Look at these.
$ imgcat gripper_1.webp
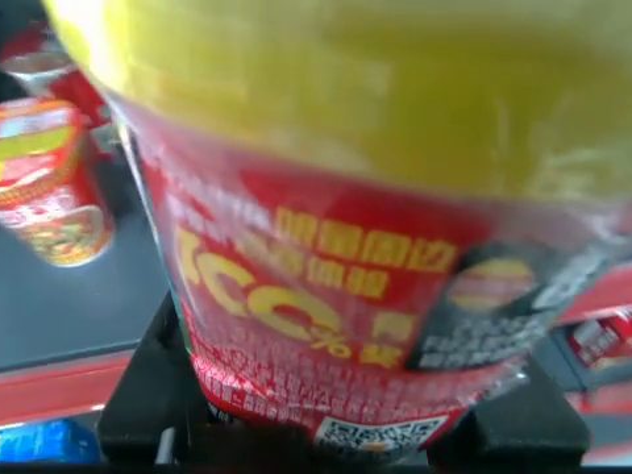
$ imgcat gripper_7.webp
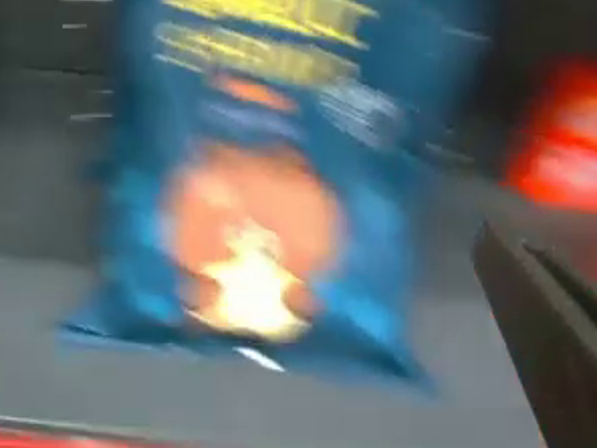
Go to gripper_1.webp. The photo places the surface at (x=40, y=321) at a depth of 12 inches.
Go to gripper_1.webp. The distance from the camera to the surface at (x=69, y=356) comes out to 11 inches.
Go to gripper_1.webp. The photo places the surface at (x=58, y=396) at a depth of 11 inches.
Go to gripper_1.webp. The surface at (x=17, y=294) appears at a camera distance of 12 inches.
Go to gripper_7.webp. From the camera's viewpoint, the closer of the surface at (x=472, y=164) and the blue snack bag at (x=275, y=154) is the blue snack bag at (x=275, y=154).
